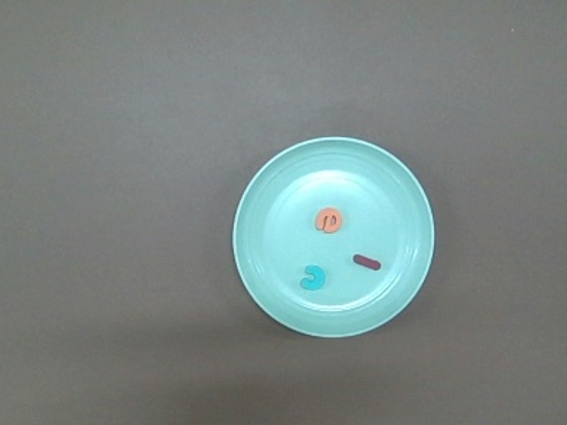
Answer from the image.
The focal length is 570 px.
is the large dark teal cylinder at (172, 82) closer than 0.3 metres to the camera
Not in the image
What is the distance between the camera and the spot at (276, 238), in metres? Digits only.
0.568
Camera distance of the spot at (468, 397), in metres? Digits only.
0.590
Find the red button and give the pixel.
No red button visible
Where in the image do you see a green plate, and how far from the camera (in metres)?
(292, 194), 0.568 metres
